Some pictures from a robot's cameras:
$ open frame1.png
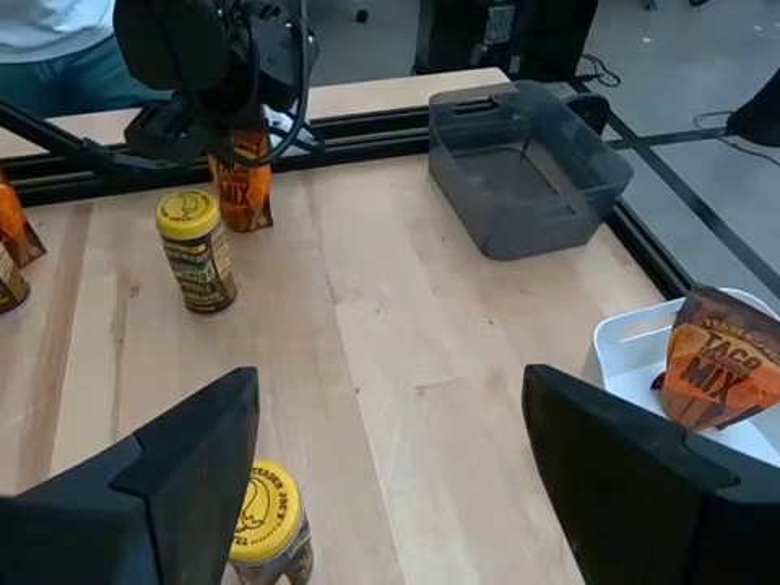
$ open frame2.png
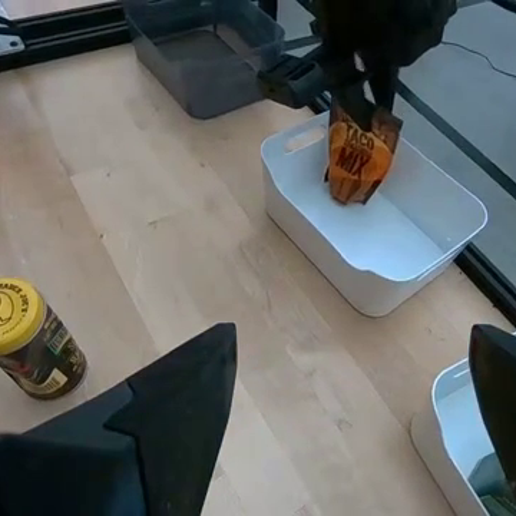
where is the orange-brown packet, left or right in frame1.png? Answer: right
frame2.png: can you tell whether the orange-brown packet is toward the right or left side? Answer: right
